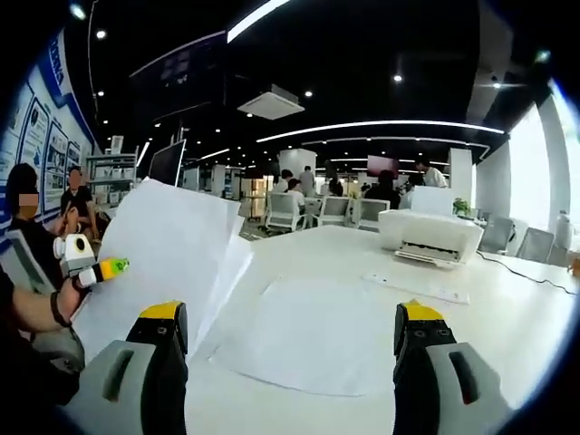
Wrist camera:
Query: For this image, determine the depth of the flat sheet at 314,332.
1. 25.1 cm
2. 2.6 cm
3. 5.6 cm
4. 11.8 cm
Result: 1
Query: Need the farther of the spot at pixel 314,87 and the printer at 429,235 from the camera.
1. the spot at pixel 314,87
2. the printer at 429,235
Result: 1
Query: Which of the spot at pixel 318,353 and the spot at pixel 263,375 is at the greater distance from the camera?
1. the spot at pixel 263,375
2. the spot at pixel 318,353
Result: 2
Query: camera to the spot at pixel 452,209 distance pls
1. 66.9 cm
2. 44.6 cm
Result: 1
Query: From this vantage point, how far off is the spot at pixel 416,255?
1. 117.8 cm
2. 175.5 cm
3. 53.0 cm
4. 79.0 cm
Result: 3
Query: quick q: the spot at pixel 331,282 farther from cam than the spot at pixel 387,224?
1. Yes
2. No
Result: 2
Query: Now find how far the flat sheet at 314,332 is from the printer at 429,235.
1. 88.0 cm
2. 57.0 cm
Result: 2
